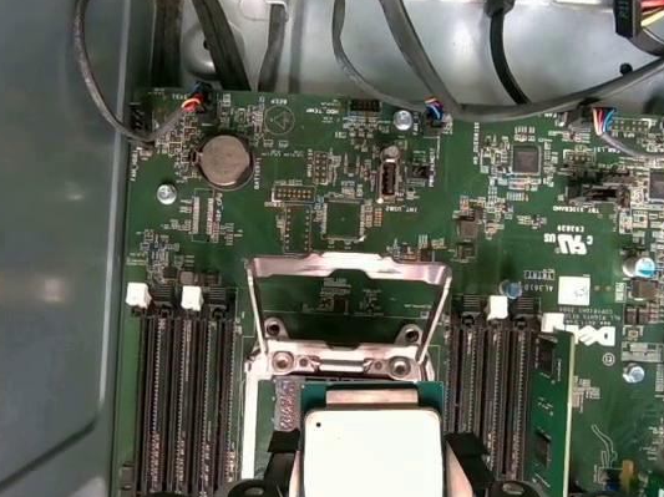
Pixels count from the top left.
Operator: what depth is the point at column 407, row 254 at
Reply in plain English.
Robot: Looks like 20.2 cm.
Operator: Next: the point at column 368, row 331 or the point at column 25, row 125, which is closer to the camera? Reply in plain English.
Robot: Should be the point at column 25, row 125.
Operator: Could you tell me how far apart the point at column 626, row 407 and the point at column 460, row 94 really are? Reply in plain English.
Robot: Best guess: 15.1 cm.
Operator: Estimate how far from the lens the point at column 181, row 26 is. Reply in plain English.
Robot: Somewhere near 22.2 cm.
Operator: The point at column 460, row 94 — depth? Reply in plain English.
Robot: About 21.7 cm.
Operator: how far is it the point at column 25, row 125 to the point at column 368, row 331
Reply in plain English.
Robot: Around 13.7 cm.
Operator: From the camera, how far is the point at column 626, row 407? Reply in plain English.
Robot: 19.8 cm.
